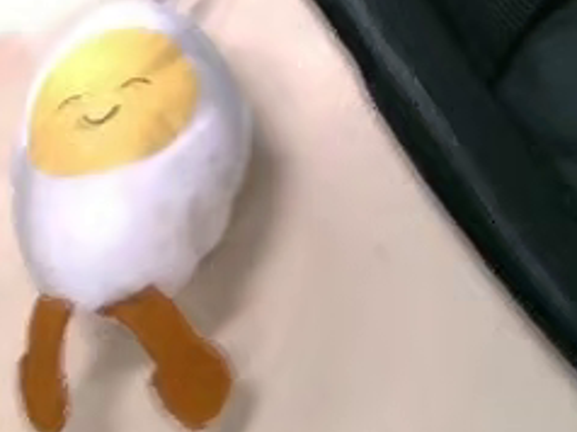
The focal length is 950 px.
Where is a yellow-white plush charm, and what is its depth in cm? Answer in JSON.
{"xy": [136, 141], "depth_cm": 22.9}
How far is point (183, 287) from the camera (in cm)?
24.7
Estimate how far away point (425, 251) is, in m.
0.225
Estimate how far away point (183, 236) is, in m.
0.224
